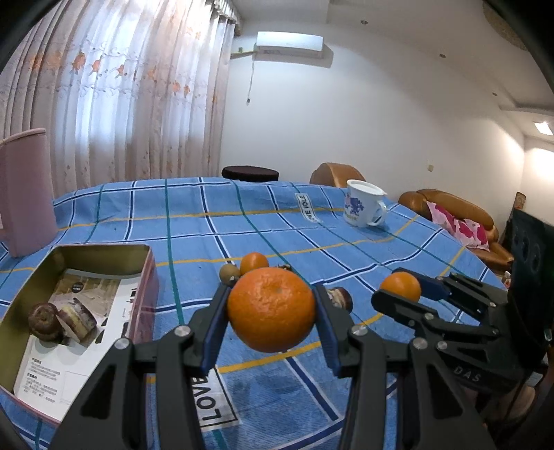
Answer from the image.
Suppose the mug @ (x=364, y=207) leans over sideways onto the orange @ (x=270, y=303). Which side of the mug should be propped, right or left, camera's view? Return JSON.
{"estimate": "left"}

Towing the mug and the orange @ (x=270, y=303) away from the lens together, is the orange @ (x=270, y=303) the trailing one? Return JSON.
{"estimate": "yes"}

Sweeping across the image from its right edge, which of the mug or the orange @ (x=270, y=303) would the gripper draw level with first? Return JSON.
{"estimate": "the mug"}

